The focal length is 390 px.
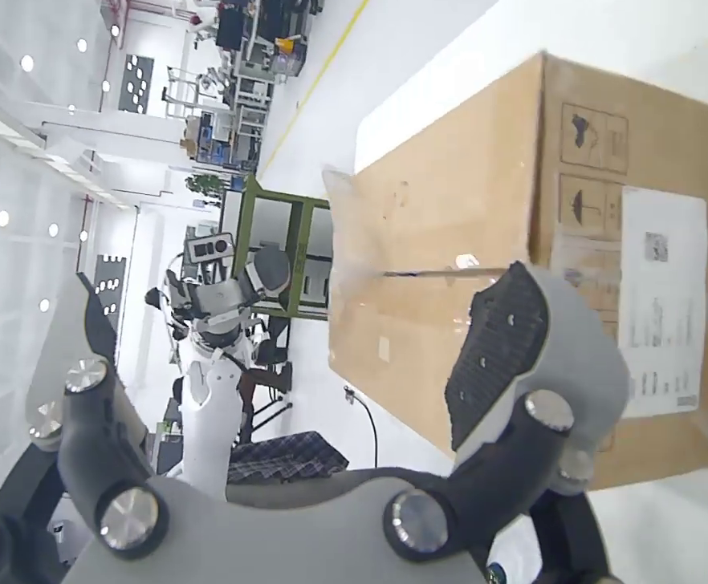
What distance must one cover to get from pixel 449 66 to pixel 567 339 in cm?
60.0

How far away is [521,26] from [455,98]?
0.125 metres

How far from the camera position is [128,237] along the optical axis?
604.5 cm

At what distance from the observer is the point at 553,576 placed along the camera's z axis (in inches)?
2.92

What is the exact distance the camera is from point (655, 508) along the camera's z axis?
1.003 feet

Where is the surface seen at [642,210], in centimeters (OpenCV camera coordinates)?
(16.5, -4.6, 23.4)

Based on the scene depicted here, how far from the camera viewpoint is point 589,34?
0.350m

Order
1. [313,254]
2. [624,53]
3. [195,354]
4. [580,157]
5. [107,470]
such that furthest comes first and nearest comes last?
[313,254] → [195,354] → [624,53] → [580,157] → [107,470]

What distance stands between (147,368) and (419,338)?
21.720 ft

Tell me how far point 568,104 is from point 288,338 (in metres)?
3.856

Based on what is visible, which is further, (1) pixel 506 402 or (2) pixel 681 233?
(2) pixel 681 233

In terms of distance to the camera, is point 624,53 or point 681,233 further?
point 624,53

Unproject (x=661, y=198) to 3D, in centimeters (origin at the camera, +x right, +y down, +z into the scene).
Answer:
(17.9, -5.4, 23.8)

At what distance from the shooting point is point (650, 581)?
0.992ft

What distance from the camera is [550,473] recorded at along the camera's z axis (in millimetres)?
70

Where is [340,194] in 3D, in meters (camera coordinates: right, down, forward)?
(-0.018, -0.105, 0.415)

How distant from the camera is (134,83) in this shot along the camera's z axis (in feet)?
18.375

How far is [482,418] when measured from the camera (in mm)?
81

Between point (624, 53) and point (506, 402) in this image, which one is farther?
point (624, 53)

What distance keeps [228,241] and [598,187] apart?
422mm

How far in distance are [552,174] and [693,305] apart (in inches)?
5.19

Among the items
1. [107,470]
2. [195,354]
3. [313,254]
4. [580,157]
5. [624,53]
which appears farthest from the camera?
[313,254]

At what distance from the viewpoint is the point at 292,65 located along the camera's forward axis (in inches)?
155.99
